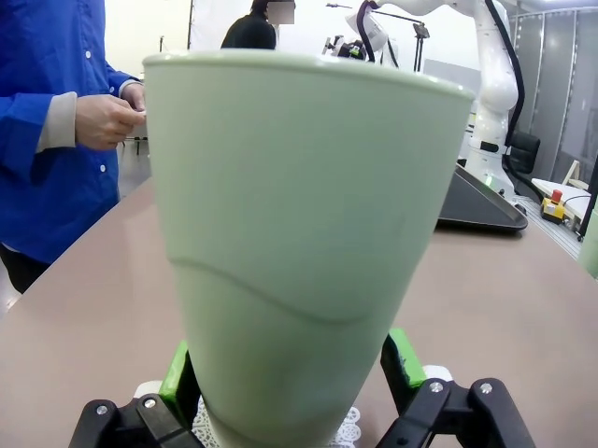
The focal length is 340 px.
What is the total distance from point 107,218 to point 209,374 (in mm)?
311

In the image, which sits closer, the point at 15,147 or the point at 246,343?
the point at 246,343

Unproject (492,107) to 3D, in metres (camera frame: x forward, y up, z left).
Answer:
(0.769, 0.336, -0.541)

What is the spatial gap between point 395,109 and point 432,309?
225mm

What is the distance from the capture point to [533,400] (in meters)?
0.156

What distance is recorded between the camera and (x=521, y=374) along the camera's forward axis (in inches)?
6.98

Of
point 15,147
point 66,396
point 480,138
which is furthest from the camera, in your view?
point 480,138

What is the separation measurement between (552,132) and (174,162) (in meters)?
3.691

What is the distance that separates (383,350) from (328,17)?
3.231 m

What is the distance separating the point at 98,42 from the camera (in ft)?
1.563

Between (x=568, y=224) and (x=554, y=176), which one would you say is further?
(x=554, y=176)

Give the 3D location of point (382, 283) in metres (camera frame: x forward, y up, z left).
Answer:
(0.076, -0.012, -0.021)

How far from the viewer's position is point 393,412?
159 mm

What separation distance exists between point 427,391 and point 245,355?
5.7cm

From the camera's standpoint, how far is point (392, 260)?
0.073 m

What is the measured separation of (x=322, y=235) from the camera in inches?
2.51

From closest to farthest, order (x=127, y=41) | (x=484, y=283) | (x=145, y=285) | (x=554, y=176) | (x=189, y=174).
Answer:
1. (x=189, y=174)
2. (x=145, y=285)
3. (x=484, y=283)
4. (x=554, y=176)
5. (x=127, y=41)

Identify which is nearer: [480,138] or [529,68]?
[480,138]

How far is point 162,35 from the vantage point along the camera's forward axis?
351.2 centimetres

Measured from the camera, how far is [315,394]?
93 millimetres

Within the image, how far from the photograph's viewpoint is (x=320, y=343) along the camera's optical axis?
3.16 inches

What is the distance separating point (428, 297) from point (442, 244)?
111 mm

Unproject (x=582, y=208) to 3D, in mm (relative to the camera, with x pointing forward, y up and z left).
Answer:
(846, 78, -977)
